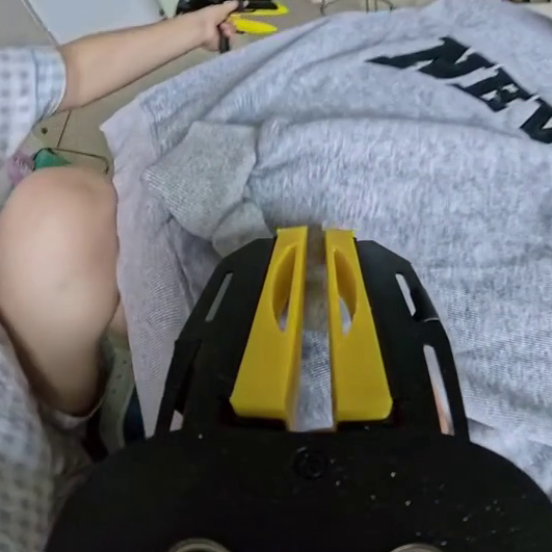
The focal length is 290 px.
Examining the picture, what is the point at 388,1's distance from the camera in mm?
1217

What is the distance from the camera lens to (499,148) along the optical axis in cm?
18.3

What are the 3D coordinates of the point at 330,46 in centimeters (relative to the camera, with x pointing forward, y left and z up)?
(27.5, -5.7, 27.2)

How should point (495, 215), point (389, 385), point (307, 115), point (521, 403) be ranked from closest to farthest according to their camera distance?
point (389, 385) < point (521, 403) < point (495, 215) < point (307, 115)

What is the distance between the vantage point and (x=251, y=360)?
7.3cm

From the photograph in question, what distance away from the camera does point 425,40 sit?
0.835ft

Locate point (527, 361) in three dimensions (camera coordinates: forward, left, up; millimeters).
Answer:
(136, -153, -59)

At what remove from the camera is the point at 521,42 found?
219 mm

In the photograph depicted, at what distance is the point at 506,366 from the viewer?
0.461ft

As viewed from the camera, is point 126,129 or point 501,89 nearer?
point 501,89

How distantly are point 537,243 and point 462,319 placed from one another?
8.5cm

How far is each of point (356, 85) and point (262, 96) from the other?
96mm

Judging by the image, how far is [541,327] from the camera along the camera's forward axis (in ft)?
0.454

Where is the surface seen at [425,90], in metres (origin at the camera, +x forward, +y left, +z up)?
(0.221, -0.142, 0.178)

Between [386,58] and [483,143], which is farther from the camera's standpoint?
[386,58]

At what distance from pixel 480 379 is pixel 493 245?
9.1 centimetres

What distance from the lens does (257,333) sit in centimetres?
8.0

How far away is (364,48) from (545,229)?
0.282 meters

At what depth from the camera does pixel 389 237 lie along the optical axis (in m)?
0.185

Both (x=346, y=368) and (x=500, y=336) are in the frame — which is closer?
(x=346, y=368)

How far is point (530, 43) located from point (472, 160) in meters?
0.292

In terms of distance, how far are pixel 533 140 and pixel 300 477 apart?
29.8 cm

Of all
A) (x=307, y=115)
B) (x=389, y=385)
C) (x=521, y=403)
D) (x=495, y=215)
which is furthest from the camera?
(x=307, y=115)
